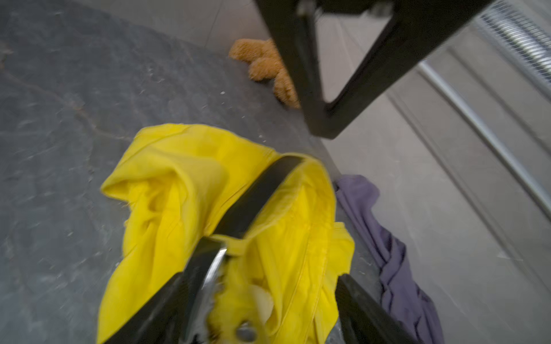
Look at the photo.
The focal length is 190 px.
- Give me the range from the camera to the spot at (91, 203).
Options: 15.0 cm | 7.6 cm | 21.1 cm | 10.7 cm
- 21.1 cm
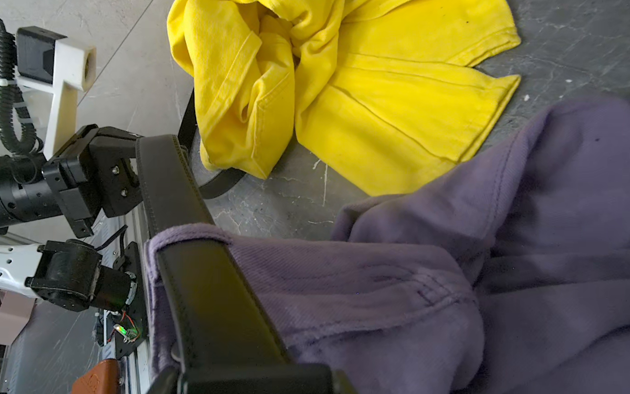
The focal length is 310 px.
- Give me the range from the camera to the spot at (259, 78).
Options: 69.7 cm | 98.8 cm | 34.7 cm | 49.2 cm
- 34.7 cm
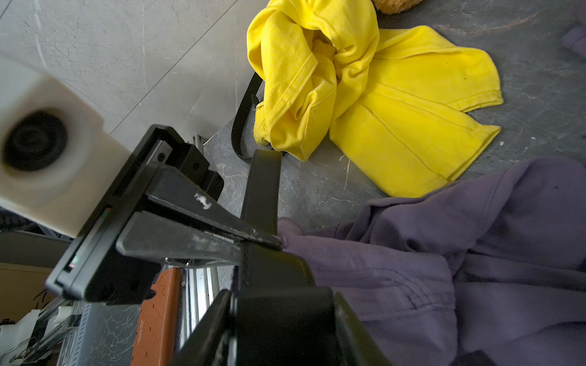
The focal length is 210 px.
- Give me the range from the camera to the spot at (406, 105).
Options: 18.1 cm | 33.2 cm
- 33.2 cm
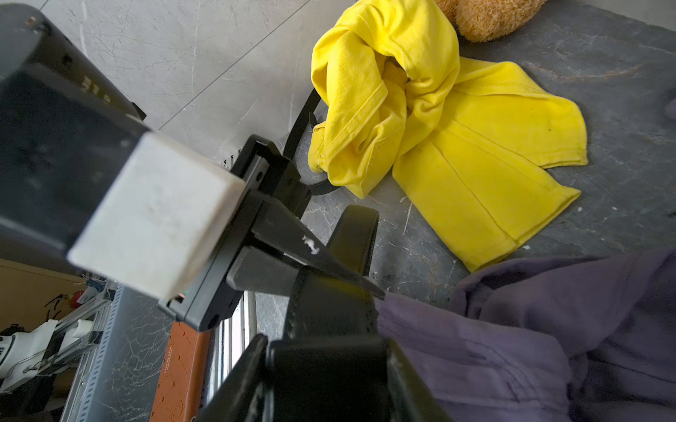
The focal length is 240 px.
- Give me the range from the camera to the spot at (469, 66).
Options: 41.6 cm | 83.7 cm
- 41.6 cm
